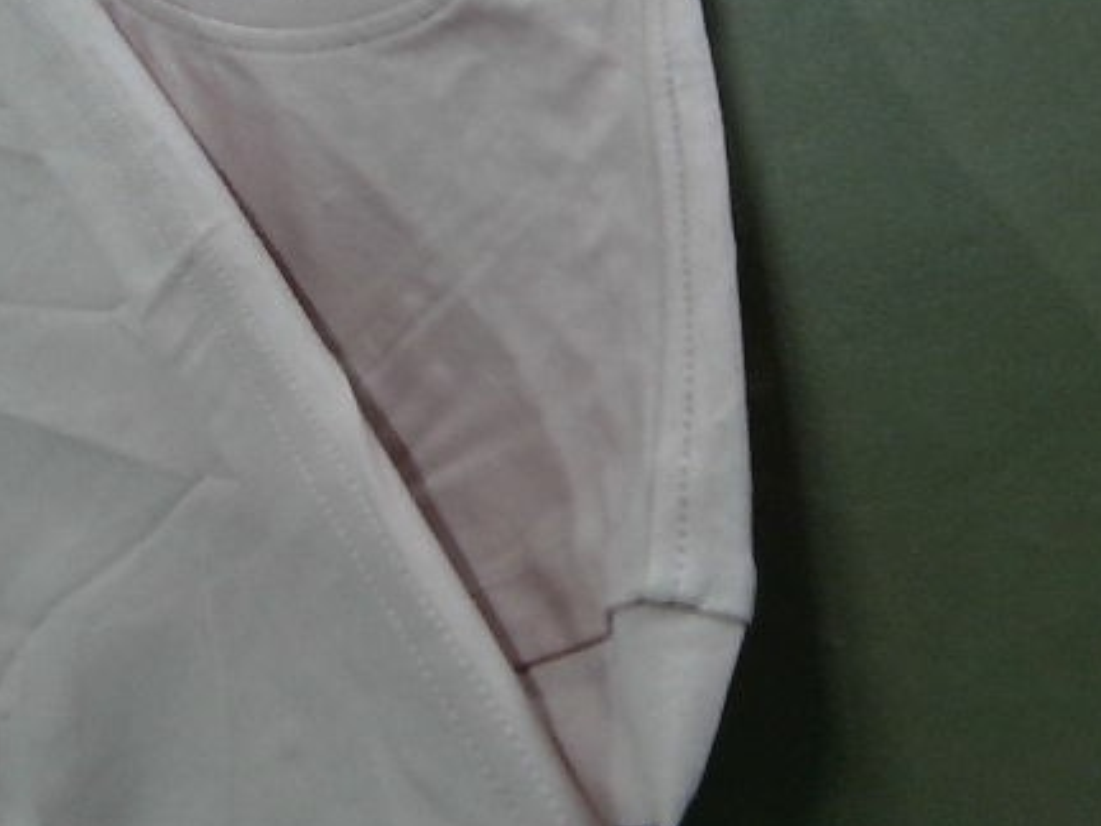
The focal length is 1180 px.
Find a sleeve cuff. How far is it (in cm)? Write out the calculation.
Position in the image: (676, 676)
Opposite edges: (611, 706), (714, 734)
Size in the image = sqrt((714 - 611)^2 + (734 - 706)^2) = 107 px
Physical size: about 1.7 cm
Depth = focal length * physical size / size in the image = 1180 * 1.7 / 107 = 18.7 cm
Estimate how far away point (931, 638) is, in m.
0.195
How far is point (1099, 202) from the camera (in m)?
0.192
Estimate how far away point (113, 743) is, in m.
0.239
